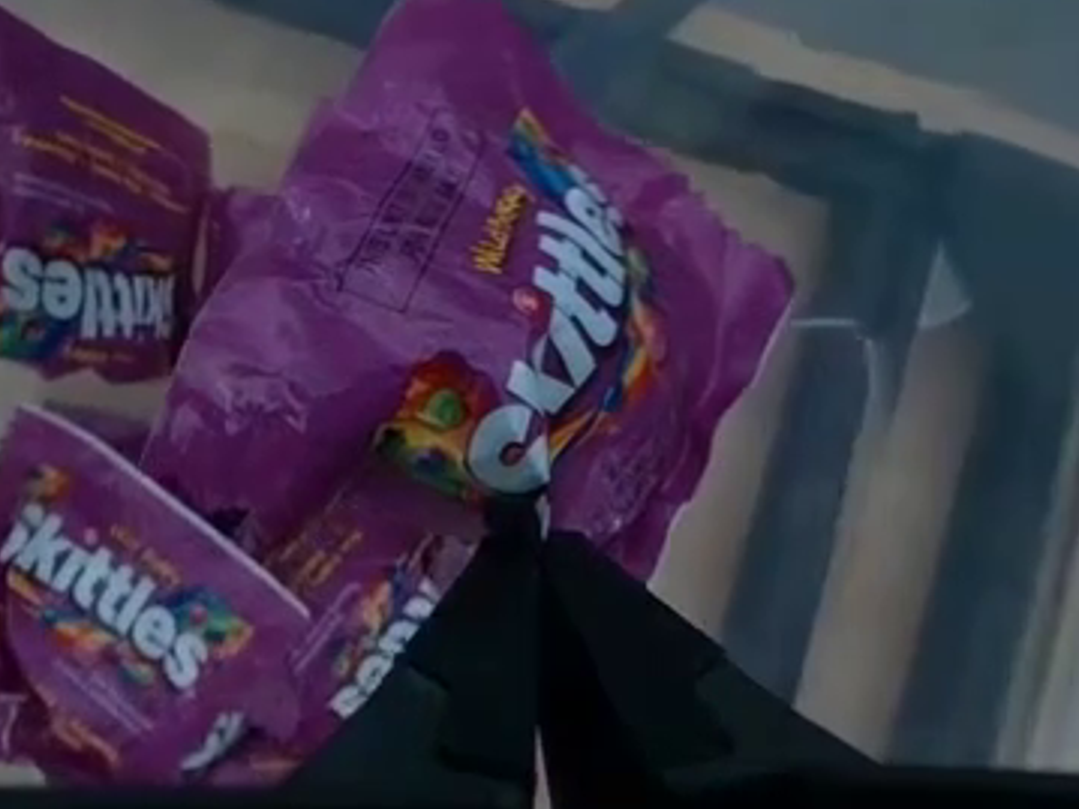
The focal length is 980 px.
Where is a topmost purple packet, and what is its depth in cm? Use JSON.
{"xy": [497, 311], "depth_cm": 10.2}
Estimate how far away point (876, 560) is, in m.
0.265
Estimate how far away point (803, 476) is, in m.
0.261
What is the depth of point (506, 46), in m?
0.119
